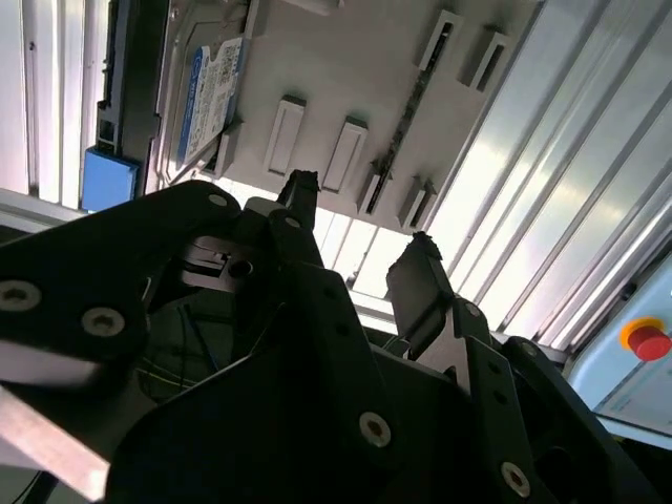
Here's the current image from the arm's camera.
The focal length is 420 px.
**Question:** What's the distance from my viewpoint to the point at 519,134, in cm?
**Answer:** Approx. 31.4 cm

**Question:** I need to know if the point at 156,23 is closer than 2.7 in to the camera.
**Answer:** No

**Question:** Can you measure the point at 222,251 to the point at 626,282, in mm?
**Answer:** Approx. 406 mm

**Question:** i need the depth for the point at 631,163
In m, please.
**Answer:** Approx. 0.322 m

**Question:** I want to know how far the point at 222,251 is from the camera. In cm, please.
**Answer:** Approx. 9.9 cm

